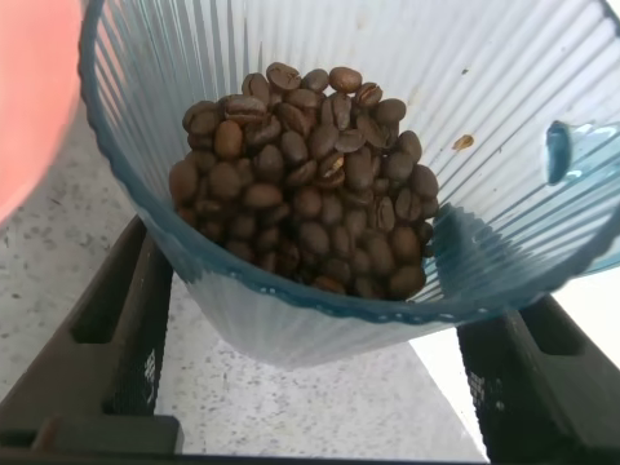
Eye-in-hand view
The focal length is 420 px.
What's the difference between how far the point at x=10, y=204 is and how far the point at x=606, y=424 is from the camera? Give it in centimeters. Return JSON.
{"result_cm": 3.1}
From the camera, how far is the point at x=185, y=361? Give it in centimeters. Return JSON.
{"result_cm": 22.8}
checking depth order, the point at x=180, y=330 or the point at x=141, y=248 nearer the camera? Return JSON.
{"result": "point at x=141, y=248"}
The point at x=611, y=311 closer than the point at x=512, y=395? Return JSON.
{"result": false}
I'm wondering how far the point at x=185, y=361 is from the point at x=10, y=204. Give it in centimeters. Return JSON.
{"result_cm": 14.9}
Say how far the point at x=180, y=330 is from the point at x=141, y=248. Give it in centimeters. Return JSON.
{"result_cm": 14.0}
